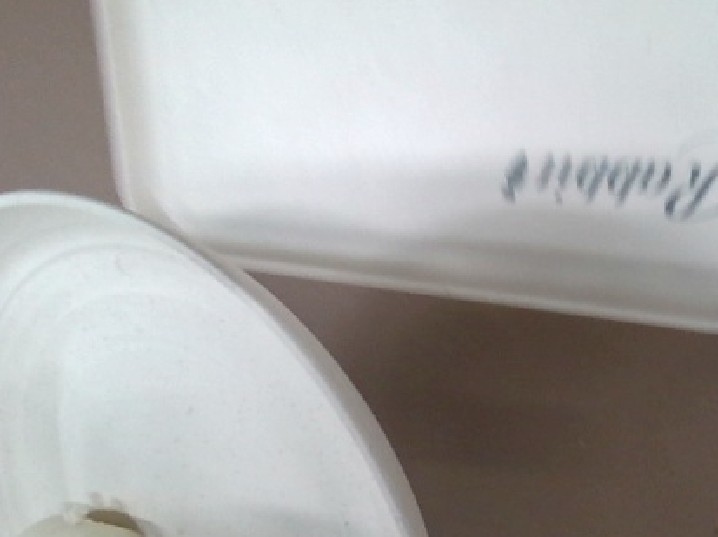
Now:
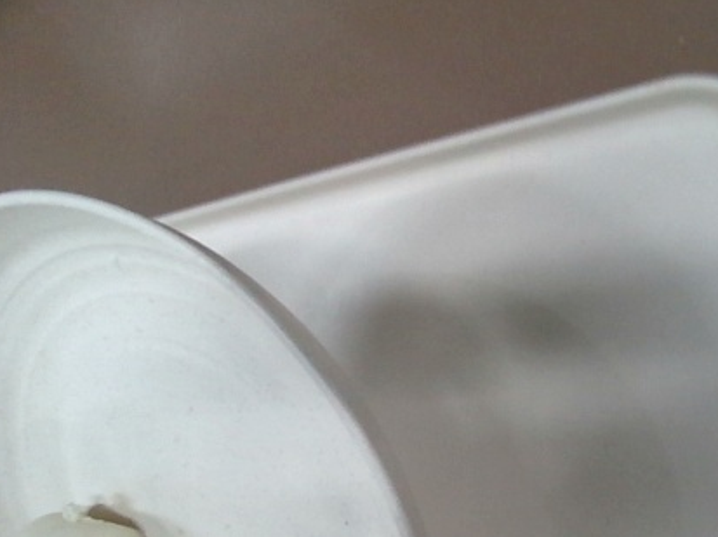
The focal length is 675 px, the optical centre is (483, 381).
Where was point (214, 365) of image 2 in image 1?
moved
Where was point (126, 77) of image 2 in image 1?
out of view
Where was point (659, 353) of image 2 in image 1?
out of view
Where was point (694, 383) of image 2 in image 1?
out of view
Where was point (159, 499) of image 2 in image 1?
moved
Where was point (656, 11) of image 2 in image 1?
out of view
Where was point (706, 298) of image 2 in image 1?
out of view
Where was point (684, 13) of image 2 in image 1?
out of view
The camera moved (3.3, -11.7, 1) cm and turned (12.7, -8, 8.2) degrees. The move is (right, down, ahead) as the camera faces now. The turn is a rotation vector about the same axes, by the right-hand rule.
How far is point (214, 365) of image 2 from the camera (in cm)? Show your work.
Match in image 1: it moved, so can't triangulate
Depth by eye ≈ 16.2 cm
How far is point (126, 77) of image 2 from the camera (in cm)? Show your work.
Match in image 1: out of view, so can't triangulate
Depth by eye ≈ 30.4 cm
